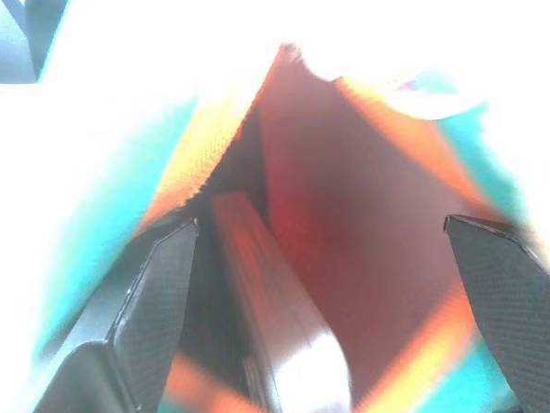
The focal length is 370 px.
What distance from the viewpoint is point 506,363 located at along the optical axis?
7.7cm

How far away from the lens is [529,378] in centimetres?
7.2

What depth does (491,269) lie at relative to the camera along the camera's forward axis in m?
0.084

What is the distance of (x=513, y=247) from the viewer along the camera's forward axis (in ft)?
0.249

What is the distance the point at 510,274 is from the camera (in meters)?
0.077

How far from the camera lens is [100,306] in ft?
0.210

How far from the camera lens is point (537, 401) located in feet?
0.227

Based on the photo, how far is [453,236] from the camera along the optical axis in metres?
0.097

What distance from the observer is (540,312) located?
0.069m
